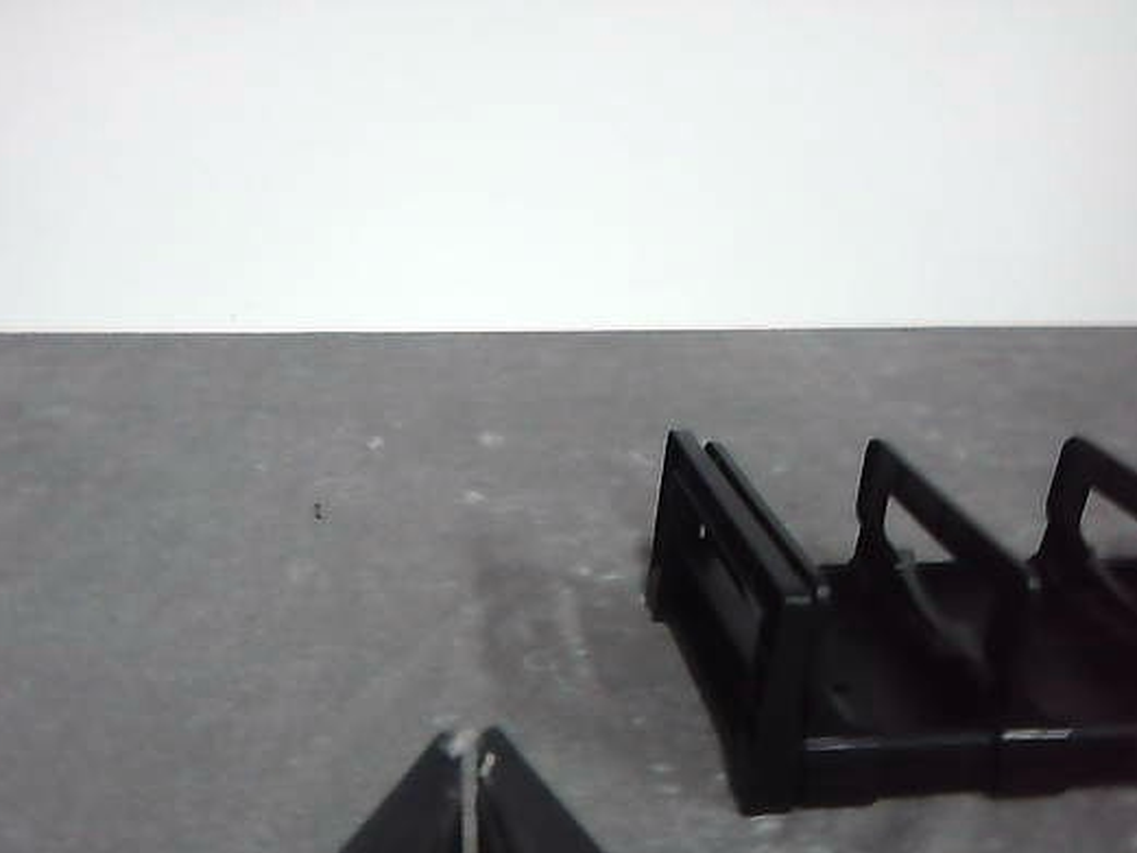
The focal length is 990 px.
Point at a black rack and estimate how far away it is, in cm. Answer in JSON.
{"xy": [878, 675], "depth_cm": 35.7}
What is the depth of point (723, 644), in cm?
33.2
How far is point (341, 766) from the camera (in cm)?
31.9
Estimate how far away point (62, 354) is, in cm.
66.3
